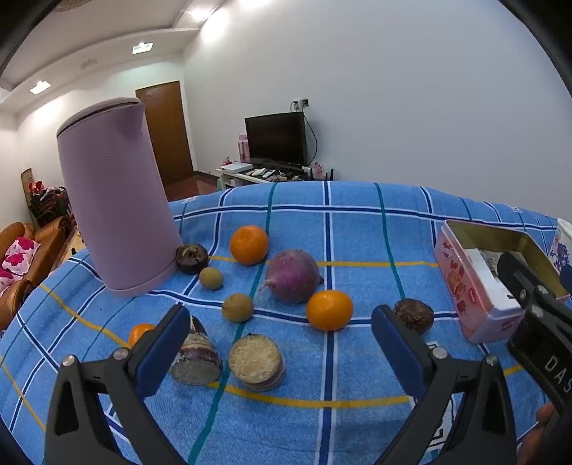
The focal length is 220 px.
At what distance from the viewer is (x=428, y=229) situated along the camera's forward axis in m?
0.255

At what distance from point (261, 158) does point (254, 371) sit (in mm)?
2100

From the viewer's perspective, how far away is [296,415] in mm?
114

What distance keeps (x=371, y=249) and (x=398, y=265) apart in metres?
0.039

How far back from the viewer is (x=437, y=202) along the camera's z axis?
261 millimetres

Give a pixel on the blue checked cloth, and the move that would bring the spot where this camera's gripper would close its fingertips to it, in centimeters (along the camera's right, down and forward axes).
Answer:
(357, 229), offset (10.1, -5.5, 14.0)

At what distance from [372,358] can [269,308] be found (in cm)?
10.5

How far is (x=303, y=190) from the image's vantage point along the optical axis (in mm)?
308

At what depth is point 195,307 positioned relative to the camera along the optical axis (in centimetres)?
20.8

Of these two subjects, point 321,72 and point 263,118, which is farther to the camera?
point 263,118

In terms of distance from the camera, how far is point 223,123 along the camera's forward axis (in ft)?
8.476

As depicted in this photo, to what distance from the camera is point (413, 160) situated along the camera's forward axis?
1.076m

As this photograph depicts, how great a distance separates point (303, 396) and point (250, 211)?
0.798ft

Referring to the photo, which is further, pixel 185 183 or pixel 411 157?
pixel 185 183

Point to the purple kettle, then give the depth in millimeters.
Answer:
(114, 200), 181 millimeters

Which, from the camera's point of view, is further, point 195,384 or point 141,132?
point 141,132

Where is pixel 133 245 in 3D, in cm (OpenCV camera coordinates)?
(-16.7, 0.1, 21.1)

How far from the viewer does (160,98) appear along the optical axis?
3014 mm

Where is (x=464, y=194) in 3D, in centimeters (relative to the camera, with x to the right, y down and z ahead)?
(105.2, -28.5, 88.7)
